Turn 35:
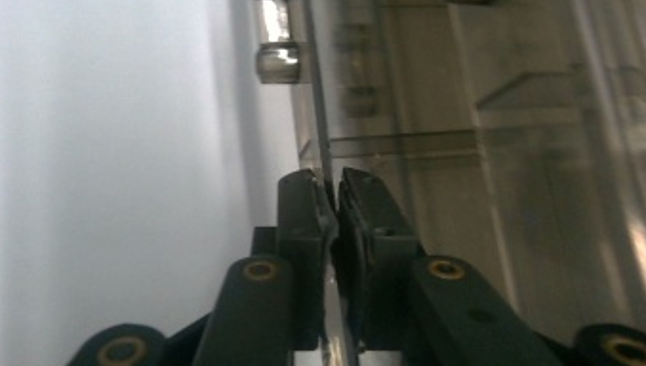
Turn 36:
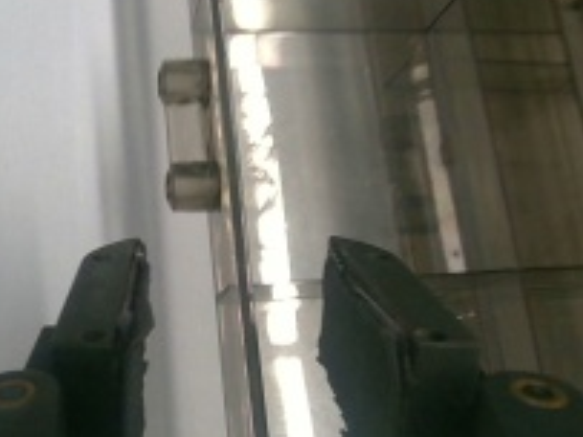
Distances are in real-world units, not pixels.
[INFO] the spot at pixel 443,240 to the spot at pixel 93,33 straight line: 127 mm
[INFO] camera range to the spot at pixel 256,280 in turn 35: 68 mm
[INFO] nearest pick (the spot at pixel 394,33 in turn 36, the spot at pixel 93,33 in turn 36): the spot at pixel 93,33 in turn 36
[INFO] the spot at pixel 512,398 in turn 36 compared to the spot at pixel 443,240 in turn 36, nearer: the spot at pixel 512,398 in turn 36
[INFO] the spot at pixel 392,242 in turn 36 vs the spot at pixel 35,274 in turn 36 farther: the spot at pixel 392,242 in turn 36
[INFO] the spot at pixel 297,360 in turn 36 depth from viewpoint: 181 mm
